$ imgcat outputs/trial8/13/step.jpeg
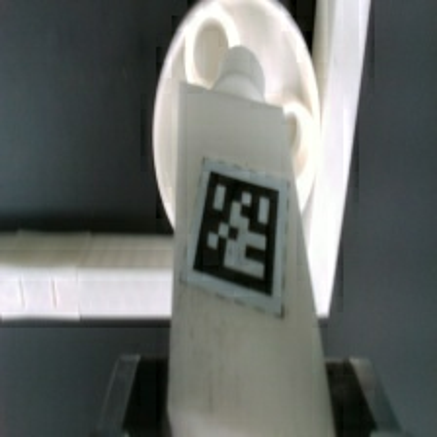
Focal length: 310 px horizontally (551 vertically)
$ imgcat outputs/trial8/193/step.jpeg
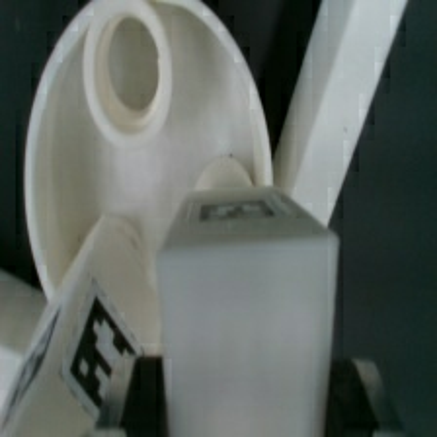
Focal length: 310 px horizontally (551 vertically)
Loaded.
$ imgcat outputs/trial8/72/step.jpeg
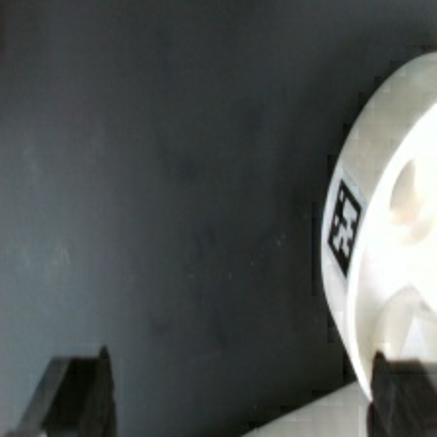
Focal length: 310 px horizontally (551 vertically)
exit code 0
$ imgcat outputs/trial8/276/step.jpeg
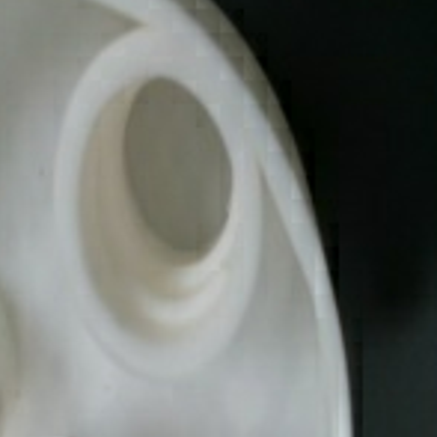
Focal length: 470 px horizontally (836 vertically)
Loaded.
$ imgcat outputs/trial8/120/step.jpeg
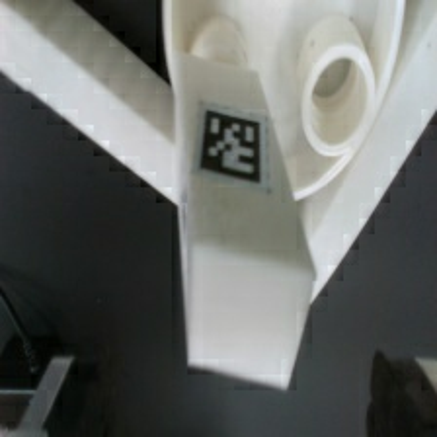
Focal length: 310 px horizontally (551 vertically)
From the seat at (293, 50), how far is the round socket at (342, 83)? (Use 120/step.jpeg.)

2.9 centimetres

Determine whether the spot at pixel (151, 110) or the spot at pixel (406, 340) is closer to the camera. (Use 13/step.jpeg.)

the spot at pixel (151, 110)

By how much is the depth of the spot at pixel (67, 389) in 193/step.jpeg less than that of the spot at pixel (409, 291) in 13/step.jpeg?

16.4 centimetres

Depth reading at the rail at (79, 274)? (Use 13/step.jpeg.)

19.8 centimetres

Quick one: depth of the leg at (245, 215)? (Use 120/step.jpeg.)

9.2 centimetres

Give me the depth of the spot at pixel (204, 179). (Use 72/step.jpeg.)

15.2 centimetres

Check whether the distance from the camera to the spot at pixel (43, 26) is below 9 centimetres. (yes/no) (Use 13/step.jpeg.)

no

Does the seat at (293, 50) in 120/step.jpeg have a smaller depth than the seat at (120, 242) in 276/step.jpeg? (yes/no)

no

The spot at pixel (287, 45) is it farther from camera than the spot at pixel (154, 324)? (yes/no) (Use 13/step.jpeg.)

no

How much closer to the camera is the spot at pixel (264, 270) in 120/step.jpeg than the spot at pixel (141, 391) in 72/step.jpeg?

9.3 centimetres

